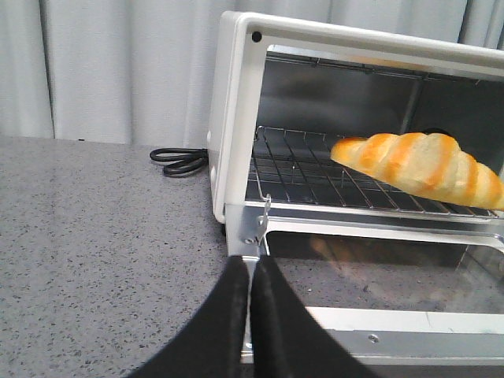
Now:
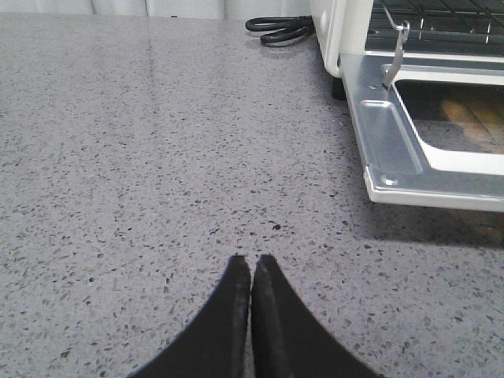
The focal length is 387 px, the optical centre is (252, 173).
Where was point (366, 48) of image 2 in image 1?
[246, 199]
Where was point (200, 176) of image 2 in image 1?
[92, 332]
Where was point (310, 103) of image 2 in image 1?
[202, 241]
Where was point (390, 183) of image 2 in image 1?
[250, 345]
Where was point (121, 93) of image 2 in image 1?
[19, 234]
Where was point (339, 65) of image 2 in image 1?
[224, 214]
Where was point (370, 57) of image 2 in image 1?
[249, 208]
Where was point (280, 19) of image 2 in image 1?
[181, 150]
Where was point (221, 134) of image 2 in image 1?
[117, 280]
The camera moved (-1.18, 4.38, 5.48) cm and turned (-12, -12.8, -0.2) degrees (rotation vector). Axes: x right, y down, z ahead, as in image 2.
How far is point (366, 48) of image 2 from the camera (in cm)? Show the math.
In image 1: (246, 199)
Lens distortion: small
Without the rotation = (246, 199) rotated by (12, 12.8, 0.2) degrees = (334, 117)
Parallax in y = 117 - 48 = 69 px
Pixels from centre = 117 - 173 = -56 px
Depth = (focal length * move down - pixels from centre * move ahead) / parallax = (387 * 4.38 - (-56) * 5.48) / 69 = (1695.06 - (-306.88)) / 69 = 2001.94 / 69 = 29.0 cm
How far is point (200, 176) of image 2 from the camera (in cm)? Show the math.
In image 1: (92, 332)
Lens distortion: small
Without the rotation = (92, 332) rotated by (12, 12.8, 0.2) degrees = (192, 236)
Parallax in y = 236 - 176 = 60 px
Pixels from centre = 236 - 173 = 63 px
Depth = (focal length * move down - pixels from centre * move ahead) / parallax = (387 * 4.38 - 63 * 5.48) / 60 = (1695.06 - 345.24) / 60 = 1349.82 / 60 = 22.5 cm
